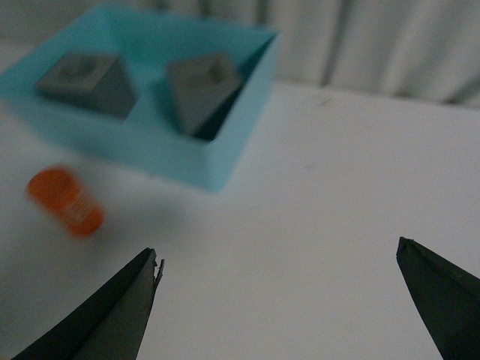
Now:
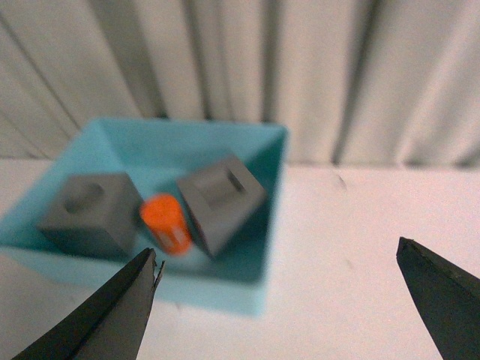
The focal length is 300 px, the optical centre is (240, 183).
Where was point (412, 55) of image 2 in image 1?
out of view
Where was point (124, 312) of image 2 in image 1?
on the gripper
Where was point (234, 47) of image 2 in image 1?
out of view
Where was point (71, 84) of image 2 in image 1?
out of view
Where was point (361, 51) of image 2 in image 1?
out of view
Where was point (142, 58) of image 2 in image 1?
out of view
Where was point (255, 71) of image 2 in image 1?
out of view
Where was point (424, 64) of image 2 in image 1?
out of view
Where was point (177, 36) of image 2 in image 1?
out of view
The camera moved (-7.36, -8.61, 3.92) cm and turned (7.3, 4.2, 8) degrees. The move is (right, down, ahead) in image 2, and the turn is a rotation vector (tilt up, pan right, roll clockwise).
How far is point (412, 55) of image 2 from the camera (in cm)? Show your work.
Match in image 1: out of view, so can't triangulate
Depth by eye ≈ 31.9 cm
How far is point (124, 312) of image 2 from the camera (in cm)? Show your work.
Match in image 1: it moves with the camera, so can't triangulate
Depth by eye ≈ 7.8 cm
